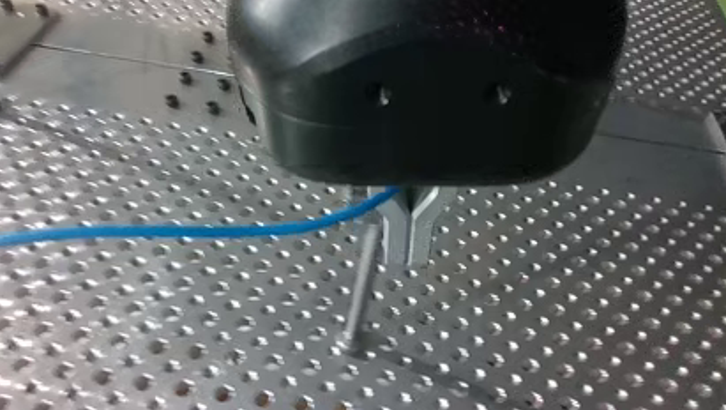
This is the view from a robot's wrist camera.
Out of the point at (0, 184) and the point at (366, 357), the one further from the camera is the point at (0, 184).
The camera's distance to the point at (560, 317) comes out to 30.9 cm.
Of the point at (686, 112) and the point at (228, 241), the one farther from the camera is the point at (686, 112).
Of the point at (465, 398) and the point at (251, 191), the one farther from the camera is the point at (251, 191).
A straight line from the point at (465, 398) to the point at (560, 317) would be 8.0 cm long.
